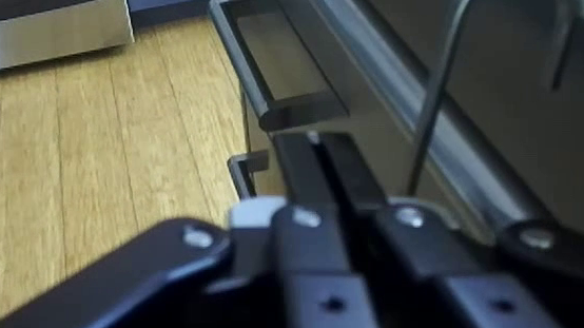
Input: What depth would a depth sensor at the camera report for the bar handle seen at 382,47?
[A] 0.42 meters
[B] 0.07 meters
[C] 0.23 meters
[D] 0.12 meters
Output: C
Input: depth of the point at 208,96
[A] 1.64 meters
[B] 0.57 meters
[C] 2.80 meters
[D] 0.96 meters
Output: A
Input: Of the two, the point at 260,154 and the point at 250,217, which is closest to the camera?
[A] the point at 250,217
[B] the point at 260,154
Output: A
